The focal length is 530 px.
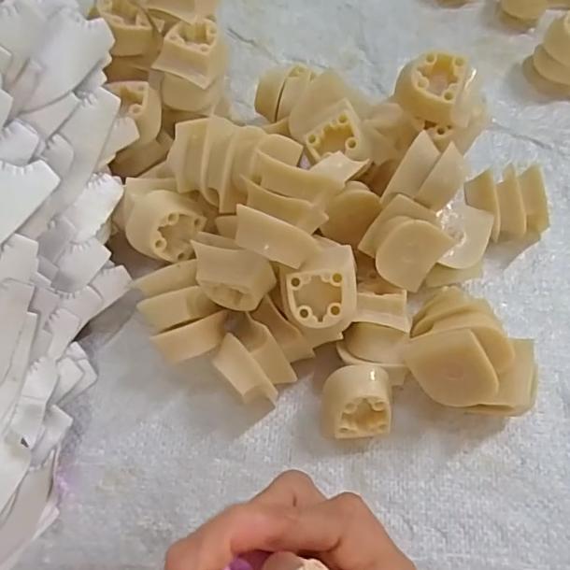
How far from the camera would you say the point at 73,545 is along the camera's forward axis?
270mm

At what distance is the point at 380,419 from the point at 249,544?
0.440ft

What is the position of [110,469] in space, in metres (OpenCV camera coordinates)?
(-0.095, 0.100, 0.289)

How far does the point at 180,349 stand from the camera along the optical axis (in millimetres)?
285

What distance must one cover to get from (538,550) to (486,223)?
187 millimetres

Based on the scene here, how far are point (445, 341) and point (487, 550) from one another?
0.384ft

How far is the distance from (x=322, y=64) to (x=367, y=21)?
2.56 inches

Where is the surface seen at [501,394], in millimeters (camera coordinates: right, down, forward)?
(116, 59, 285)

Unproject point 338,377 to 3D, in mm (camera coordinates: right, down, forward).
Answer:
(29, 50, 284)

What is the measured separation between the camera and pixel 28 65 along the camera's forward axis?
10.14 inches

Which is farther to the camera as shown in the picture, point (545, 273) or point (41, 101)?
point (545, 273)

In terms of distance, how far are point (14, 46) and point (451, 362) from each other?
0.858 ft

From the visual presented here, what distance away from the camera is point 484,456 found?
0.995ft

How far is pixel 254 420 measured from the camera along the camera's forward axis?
0.305 meters

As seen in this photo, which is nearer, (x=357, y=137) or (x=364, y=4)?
(x=357, y=137)

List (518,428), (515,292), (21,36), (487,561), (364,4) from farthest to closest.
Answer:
(364,4) > (515,292) > (518,428) > (487,561) > (21,36)

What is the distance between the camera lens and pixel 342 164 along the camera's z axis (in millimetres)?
297

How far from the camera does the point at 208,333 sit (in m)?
0.287

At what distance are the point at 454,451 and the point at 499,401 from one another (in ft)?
0.137

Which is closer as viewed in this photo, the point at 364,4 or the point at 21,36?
the point at 21,36

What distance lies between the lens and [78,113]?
28.4 centimetres

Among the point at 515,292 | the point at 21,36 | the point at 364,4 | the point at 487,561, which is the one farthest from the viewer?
the point at 364,4

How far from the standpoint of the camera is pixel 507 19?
1.509 feet
